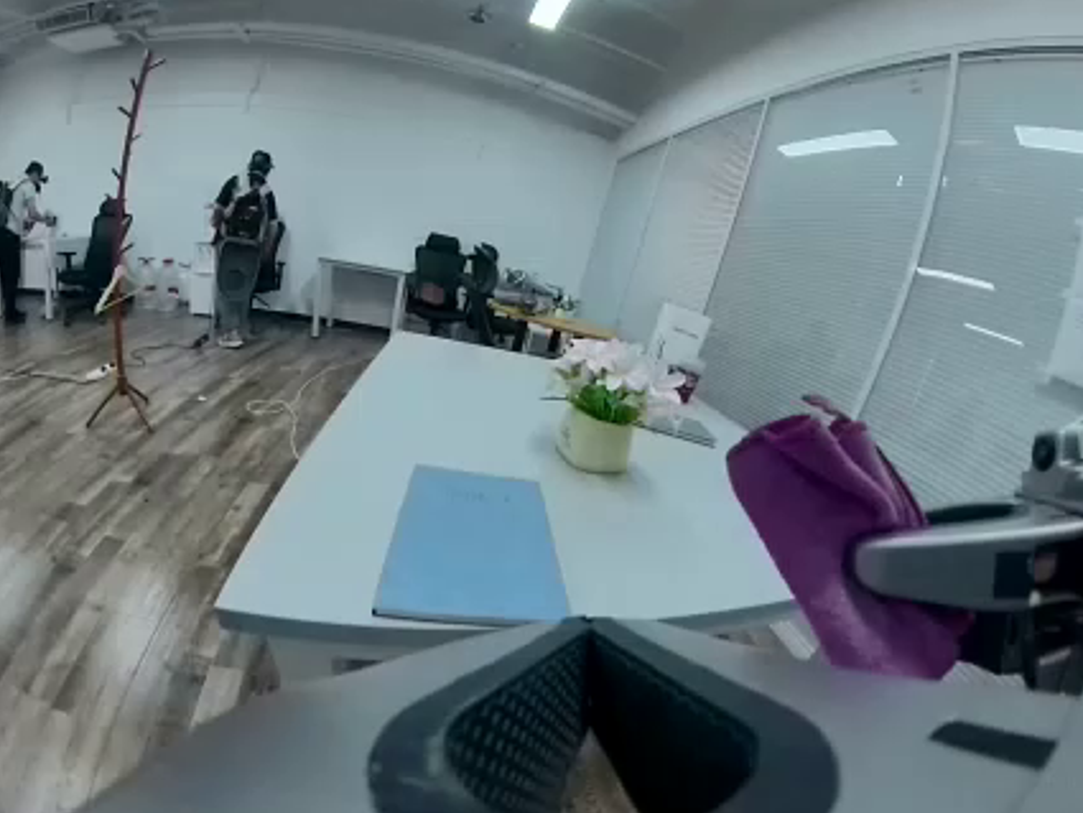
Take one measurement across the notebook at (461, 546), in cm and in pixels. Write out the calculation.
True size ≈ 14.7 cm
Opposite edges: (392, 541), (554, 553)
Size in pixels = √((554 - 392)² + (553 - 541)²) = 162 px
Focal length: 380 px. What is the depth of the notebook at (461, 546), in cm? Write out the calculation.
Distance from the camera = focal length × true size / size in pixels = 380 × 14.7 / 162 = 34.5 cm
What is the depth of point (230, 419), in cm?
164.9
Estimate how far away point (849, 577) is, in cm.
14.2
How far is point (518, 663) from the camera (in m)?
0.08
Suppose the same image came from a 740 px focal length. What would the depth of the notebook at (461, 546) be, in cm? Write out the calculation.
Distance from the camera = focal length × true size / size in pixels = 740 × 14.7 / 162 = 67.1 cm
